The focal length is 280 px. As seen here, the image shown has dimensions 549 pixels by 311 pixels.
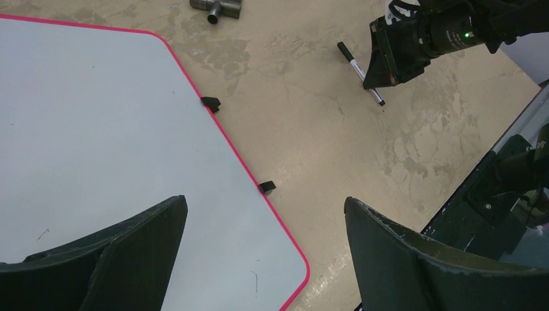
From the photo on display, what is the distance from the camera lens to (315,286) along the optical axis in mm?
382

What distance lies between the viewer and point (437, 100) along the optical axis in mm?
536

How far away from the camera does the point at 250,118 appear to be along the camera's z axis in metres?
0.445

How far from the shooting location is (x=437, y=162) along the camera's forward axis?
48.9cm

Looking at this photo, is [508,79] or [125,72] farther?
[508,79]

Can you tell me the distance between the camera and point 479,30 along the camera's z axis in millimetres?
305

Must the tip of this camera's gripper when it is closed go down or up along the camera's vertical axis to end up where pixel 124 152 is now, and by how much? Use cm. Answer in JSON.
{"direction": "up", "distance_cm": 3.0}

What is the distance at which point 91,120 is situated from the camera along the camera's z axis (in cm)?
28.4

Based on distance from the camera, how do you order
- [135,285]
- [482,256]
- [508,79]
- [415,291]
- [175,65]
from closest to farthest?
[415,291]
[135,285]
[175,65]
[482,256]
[508,79]

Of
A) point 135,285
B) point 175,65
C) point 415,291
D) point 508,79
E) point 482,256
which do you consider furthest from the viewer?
point 508,79

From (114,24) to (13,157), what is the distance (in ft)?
1.053

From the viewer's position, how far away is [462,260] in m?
0.070

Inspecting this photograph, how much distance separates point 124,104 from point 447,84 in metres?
0.577

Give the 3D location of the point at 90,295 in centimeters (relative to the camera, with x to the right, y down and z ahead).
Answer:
(-5.0, 3.6, 7.3)

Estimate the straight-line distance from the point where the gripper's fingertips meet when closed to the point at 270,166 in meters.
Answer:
0.278

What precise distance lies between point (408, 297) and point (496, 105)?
654 millimetres

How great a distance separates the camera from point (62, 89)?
28.1 centimetres

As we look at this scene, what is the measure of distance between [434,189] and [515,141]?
0.215 meters

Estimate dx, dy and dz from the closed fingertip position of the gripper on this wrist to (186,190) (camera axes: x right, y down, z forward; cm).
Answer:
(-9.6, 1.3, 16.4)

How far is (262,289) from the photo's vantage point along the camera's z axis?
306 mm

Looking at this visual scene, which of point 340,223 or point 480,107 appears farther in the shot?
point 480,107

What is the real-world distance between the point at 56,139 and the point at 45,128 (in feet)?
0.045

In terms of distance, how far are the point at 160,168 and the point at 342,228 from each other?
26.8 centimetres

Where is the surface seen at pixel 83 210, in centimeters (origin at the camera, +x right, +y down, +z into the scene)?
(-16.8, 4.5, 23.7)

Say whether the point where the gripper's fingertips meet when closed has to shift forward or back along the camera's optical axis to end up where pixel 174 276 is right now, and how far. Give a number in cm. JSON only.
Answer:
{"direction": "forward", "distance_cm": 10.8}

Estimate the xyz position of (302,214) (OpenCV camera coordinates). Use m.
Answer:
(0.034, 0.083, 0.411)

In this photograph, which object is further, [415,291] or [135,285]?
[135,285]
